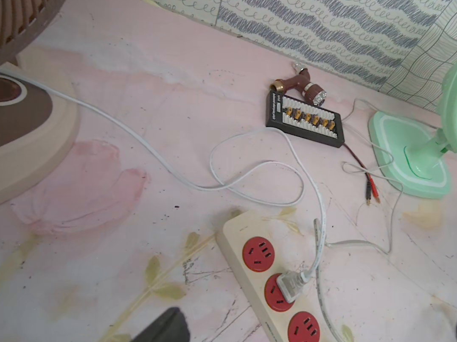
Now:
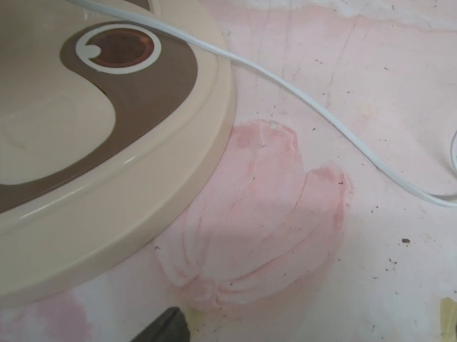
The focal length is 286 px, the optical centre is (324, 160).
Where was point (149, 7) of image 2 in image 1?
[17, 64]
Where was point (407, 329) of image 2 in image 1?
[167, 245]
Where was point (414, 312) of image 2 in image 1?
[172, 237]
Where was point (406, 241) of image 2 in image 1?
[177, 207]
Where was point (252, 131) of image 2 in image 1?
[88, 145]
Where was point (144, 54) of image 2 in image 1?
[13, 95]
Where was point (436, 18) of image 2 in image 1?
[230, 91]
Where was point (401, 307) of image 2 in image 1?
[165, 236]
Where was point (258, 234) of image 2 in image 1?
[83, 200]
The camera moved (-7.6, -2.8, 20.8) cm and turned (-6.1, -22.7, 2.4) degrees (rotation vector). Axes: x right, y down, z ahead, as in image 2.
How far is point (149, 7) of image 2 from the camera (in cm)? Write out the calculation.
Match in image 1: (17, 64)
Lens distortion: small, but non-square pixels can throw off triangulation
Estimated depth ≈ 19.1 cm
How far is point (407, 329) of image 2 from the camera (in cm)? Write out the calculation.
Match in image 1: (167, 245)
Lens distortion: small, but non-square pixels can throw off triangulation
Estimated depth ≈ 14.7 cm
